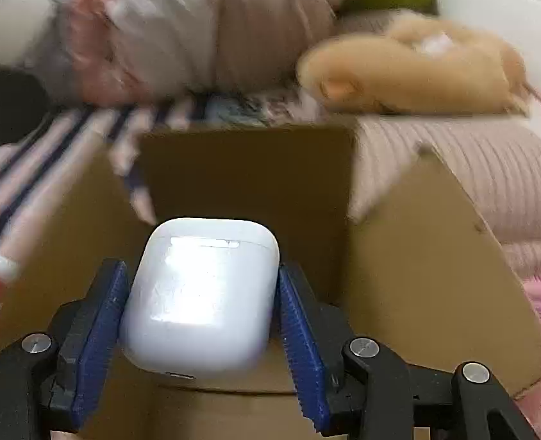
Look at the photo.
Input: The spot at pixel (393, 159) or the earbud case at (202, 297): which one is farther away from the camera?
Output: Looks like the spot at pixel (393, 159).
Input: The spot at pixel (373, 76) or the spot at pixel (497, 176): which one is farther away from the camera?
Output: Looks like the spot at pixel (373, 76).
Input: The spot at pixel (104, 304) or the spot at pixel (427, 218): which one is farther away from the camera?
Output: Looks like the spot at pixel (427, 218).
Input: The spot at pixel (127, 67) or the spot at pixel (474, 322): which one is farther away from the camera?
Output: Looks like the spot at pixel (127, 67).
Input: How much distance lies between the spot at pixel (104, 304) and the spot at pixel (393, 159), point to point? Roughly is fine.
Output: Looks like 0.32 m.
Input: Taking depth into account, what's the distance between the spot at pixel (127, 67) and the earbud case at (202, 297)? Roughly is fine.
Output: Roughly 0.59 m.
